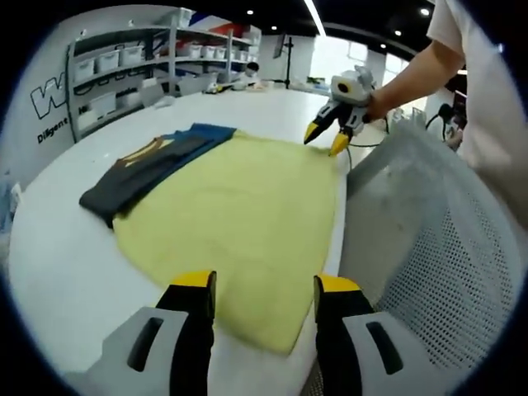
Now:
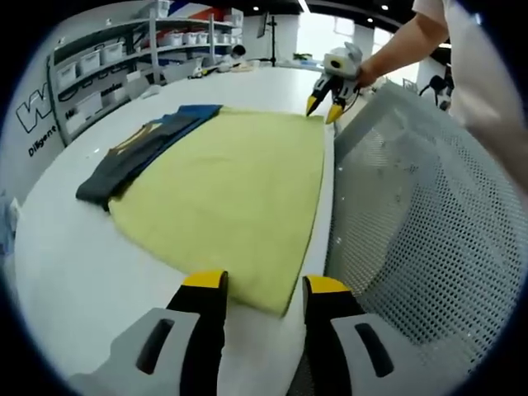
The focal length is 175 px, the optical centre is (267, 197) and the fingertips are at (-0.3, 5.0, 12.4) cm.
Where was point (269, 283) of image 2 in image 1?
[277, 325]
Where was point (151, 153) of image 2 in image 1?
[160, 172]
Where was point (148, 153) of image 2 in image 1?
[158, 171]
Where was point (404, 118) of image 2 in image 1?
[416, 158]
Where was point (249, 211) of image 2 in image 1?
[258, 250]
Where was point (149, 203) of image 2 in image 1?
[156, 228]
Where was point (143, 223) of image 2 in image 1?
[147, 248]
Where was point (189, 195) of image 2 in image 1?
[198, 227]
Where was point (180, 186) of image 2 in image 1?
[189, 215]
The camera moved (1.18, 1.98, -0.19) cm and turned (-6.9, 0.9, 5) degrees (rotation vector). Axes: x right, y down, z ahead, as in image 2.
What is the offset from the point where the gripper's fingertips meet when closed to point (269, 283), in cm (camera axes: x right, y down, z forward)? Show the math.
In image 1: (277, 325)
Lens distortion: too large to triangulate
Depth by eye ≈ 12.7 cm
Right of the camera ≈ 0.2 cm
Down from the camera ≈ 6.8 cm
From the fingertips = (right, down, depth) - fingertips = (0.2, 6.8, 12.7) - (-0.3, 5.0, 12.4) = (0.5, 1.8, 0.3) cm
Would closing now pinch that exact spot? maybe
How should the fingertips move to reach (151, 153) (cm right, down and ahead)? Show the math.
In image 1: (160, 172)
Lens distortion: too large to triangulate
Depth by eye ≈ 24.7 cm
Right of the camera ≈ -20.0 cm
Down from the camera ≈ -7.6 cm
From the fingertips = (right, down, depth) - fingertips = (-20.0, -7.6, 24.7) - (-0.3, 5.0, 12.4) = (-19.7, -12.6, 12.3) cm
Would closing now pinch that exact spot? no
